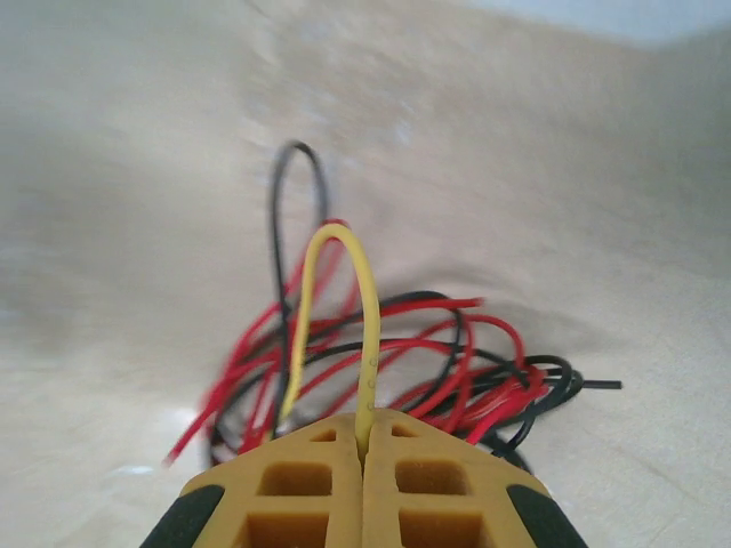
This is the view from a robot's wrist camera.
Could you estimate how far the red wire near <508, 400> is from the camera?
17.5 cm
